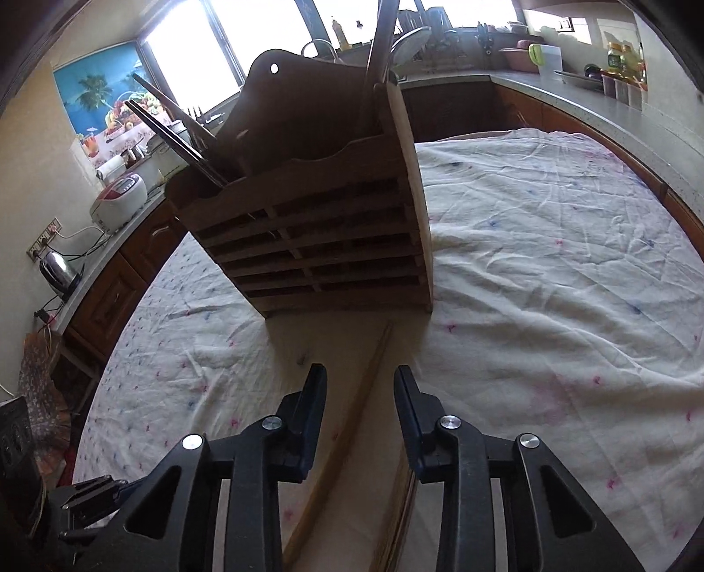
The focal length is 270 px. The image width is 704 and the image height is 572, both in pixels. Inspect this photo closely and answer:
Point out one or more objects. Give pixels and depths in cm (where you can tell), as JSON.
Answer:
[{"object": "kettle", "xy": [59, 268]}, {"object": "slatted wooden utensil holder", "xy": [317, 228], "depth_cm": 13.4}, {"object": "rice cooker", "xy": [118, 199]}]

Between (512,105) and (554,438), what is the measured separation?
977 millimetres

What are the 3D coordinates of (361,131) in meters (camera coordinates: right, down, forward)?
(0.001, -0.084, 0.115)

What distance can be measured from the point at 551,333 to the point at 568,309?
24 millimetres

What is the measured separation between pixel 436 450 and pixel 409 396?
2.5cm

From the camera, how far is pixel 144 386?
20.7 cm

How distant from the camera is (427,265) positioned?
0.148 meters

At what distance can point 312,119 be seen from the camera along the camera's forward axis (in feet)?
0.419

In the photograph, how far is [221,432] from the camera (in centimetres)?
15.6

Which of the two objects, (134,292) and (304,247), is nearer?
(304,247)

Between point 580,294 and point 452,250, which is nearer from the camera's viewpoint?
point 580,294

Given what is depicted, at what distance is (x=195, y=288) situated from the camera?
0.935ft

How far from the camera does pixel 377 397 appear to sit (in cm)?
14.4

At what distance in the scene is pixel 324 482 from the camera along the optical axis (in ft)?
0.395

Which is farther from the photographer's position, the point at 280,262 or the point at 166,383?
the point at 166,383

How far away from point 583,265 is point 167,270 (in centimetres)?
51.9

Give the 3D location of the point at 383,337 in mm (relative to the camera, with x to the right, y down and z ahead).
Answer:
(16, 23, 168)

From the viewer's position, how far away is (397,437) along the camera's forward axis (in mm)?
127
